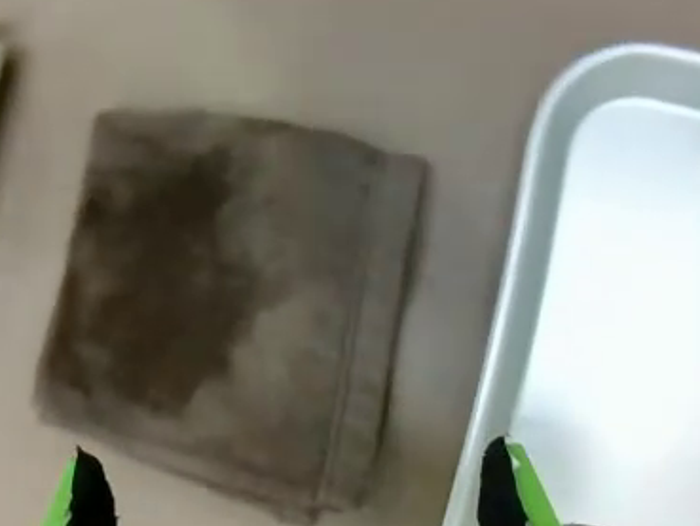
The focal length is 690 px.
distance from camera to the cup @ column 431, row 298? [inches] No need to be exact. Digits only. cup not found
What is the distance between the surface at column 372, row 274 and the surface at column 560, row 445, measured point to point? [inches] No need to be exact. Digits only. 4
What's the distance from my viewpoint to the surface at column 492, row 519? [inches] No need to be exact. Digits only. 5
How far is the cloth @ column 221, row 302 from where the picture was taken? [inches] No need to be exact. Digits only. 12
